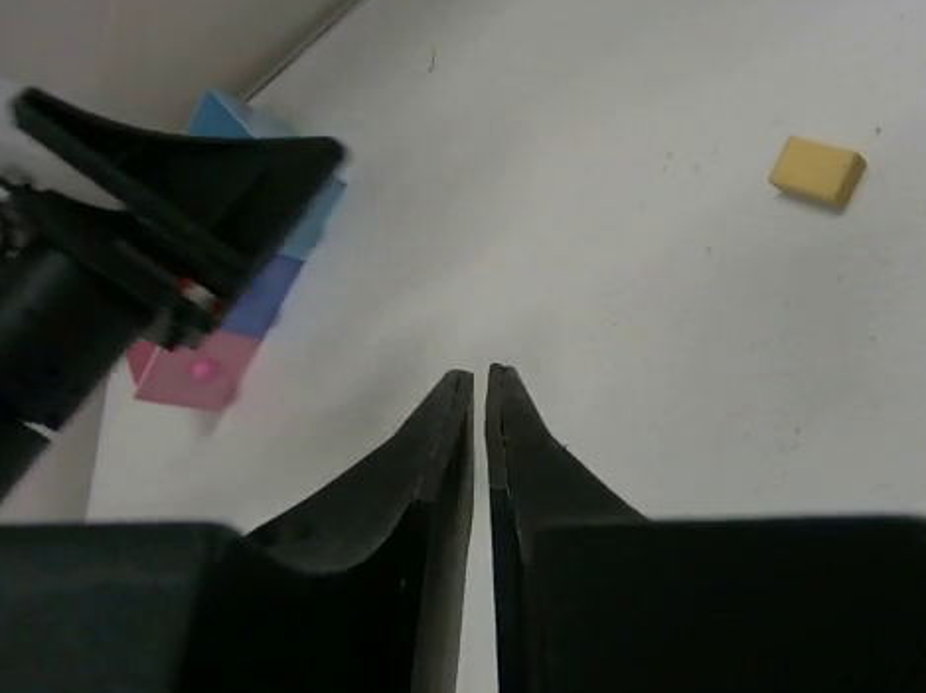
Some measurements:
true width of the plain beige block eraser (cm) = 3
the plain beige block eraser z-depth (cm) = 32
